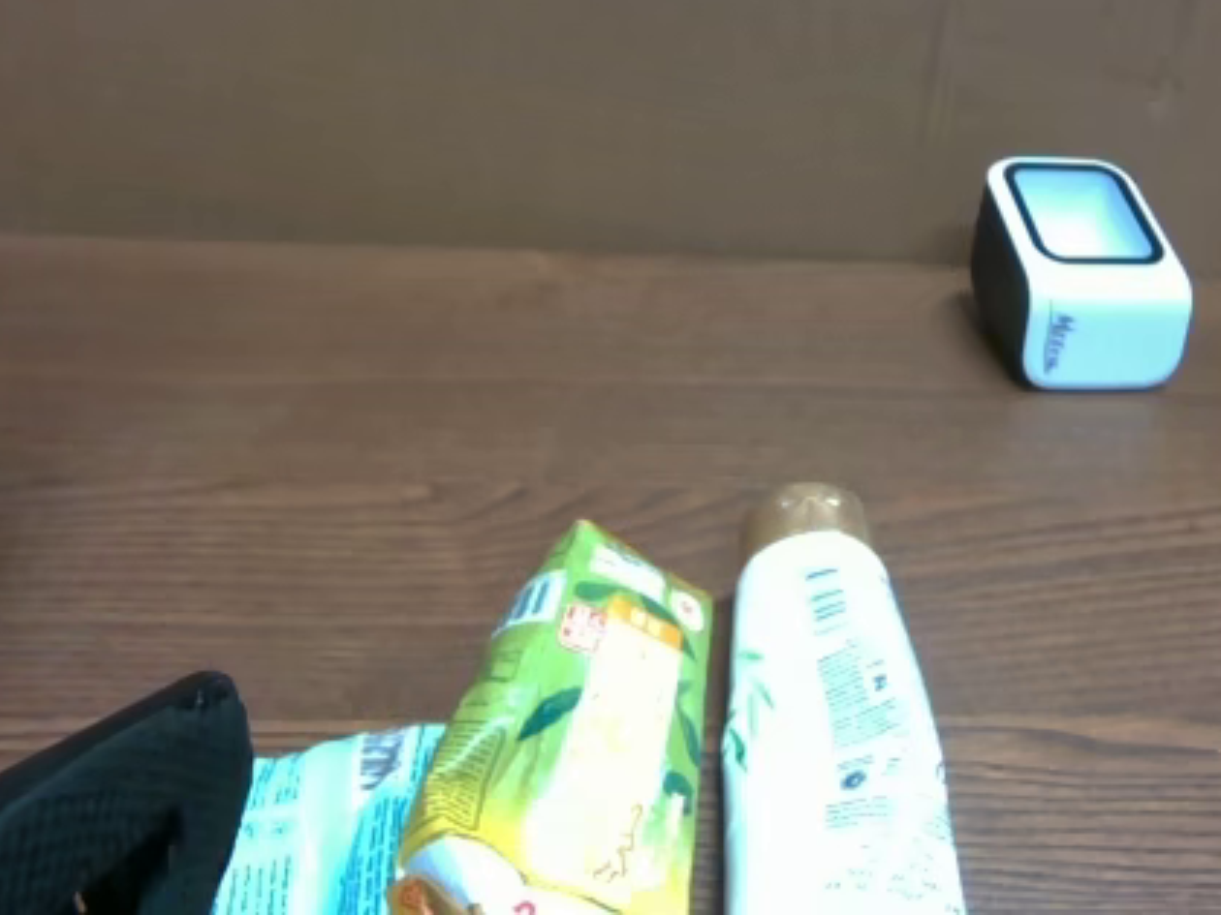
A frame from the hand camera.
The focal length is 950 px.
- Quick check: width of the small white box-shaped scanner located at 1077,271? Roughly is fine.
- around 4 inches
- When you look at this photo, can you tell me which of the two, the small white box-shaped scanner located at 1077,271 or the white tube located at 835,803, is positioned farther away from the camera that took it?
- the small white box-shaped scanner
- I want to know how far the green packet located at 553,826 is from the camera. Roughly is fine.
- around 9 inches
